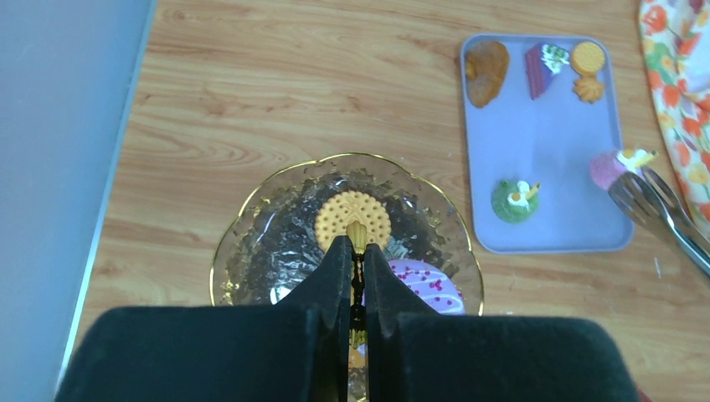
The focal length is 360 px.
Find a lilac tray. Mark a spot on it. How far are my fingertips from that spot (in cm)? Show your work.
Where the fingertips would meet: at (359, 250), depth ≈ 14.9 cm
Lilac tray: at (536, 138), depth ≈ 49.7 cm
Ahead = object depth - fingertip depth = 49.7 - 14.9 = 34.8 cm
Right of the fingertips ≈ 24.3 cm
Down from the fingertips ≈ -11.0 cm
Straight-line distance = √(ahead² + right² + down²) = √(34.8² + 24.3² + (-11.0)²) = 43.8 cm
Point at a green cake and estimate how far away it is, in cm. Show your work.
Position in the image: (513, 200)
Opposite edges: (515, 182), (515, 222)
Size in pixels = 222 - 182 = 40 px
Real size ≈ 5.2 cm
Distance from the camera = focal length × real size / size in pixels = 360 × 5.2 / 40 = 46.8 cm
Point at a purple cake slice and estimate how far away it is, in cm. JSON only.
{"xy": [546, 58], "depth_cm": 48.1}
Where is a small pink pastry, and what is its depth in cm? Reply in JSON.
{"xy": [614, 162], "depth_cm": 38.8}
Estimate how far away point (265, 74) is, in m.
0.485
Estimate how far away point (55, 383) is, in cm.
43.7
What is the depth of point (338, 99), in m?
0.487
